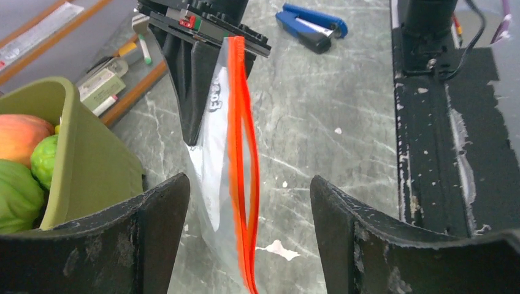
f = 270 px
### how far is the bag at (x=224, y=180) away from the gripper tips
3.1 centimetres

